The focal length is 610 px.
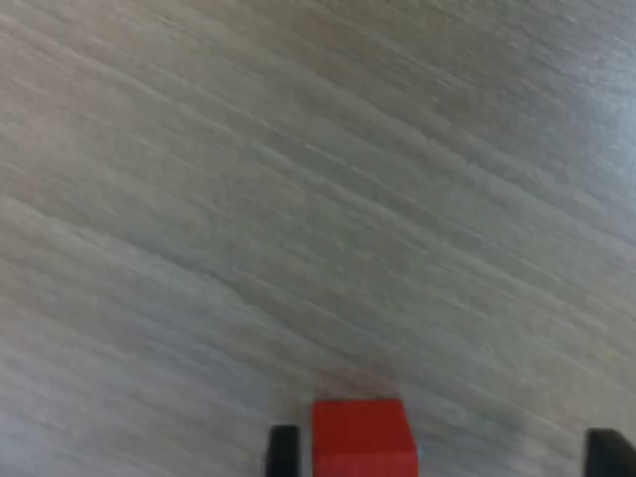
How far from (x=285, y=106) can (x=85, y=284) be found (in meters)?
0.071

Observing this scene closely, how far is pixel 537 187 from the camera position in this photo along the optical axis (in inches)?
6.17

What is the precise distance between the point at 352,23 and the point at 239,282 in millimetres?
72

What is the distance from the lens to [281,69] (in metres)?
0.150

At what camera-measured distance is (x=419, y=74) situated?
5.92 inches

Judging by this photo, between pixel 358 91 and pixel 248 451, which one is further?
pixel 248 451

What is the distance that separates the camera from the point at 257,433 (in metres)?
0.172

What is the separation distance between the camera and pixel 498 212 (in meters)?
0.158

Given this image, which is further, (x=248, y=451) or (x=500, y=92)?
(x=248, y=451)

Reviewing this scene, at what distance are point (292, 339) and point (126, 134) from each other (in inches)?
2.70

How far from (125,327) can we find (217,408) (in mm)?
34

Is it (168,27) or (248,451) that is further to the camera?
(248,451)

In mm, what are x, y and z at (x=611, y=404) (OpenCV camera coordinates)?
(81, 46, 170)

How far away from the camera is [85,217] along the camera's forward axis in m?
0.158

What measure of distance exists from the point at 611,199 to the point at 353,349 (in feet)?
0.254

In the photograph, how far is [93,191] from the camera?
0.156 meters

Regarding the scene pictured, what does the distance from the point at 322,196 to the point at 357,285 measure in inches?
1.02

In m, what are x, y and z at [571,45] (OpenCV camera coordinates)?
(0.062, -0.047, 0.149)

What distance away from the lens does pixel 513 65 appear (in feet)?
0.493

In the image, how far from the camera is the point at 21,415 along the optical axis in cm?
17.0

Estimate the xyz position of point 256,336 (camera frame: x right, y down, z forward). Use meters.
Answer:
(-0.016, 0.026, 0.165)
